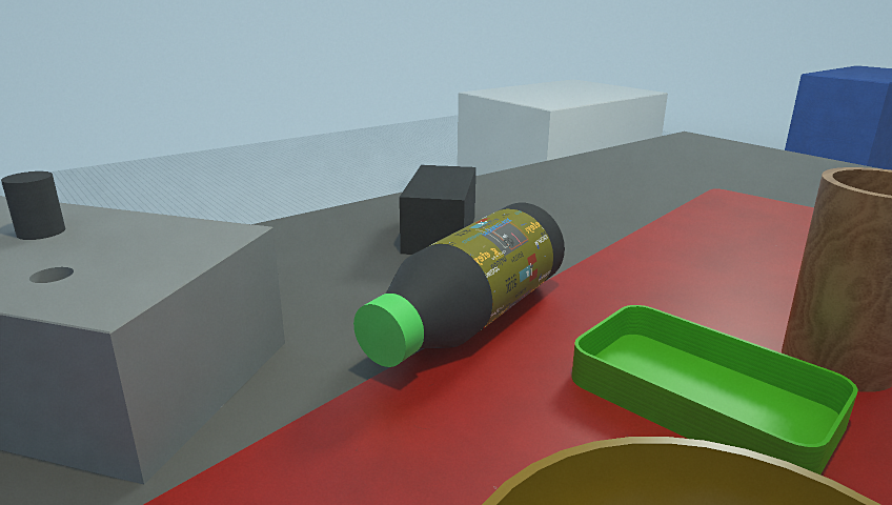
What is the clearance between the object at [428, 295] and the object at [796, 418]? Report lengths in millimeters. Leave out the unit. 42
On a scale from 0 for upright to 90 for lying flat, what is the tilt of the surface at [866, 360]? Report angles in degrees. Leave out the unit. 1
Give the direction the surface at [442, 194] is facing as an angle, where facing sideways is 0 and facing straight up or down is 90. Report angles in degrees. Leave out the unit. 89
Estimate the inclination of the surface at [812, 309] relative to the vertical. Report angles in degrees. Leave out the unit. 1
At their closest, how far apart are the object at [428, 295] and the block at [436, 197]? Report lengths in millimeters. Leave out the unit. 29
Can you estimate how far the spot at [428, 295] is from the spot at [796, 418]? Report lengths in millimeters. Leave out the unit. 164
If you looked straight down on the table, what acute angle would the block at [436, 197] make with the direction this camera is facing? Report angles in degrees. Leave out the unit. 8
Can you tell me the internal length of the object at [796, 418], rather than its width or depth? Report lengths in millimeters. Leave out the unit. 101
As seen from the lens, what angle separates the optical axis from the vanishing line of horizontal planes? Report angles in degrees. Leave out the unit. 23
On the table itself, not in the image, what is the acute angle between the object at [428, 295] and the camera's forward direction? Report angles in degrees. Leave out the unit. 35
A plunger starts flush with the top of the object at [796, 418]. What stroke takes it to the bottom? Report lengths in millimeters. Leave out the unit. 16
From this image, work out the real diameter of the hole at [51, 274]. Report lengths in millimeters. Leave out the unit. 15
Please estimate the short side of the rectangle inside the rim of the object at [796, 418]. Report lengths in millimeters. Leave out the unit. 59
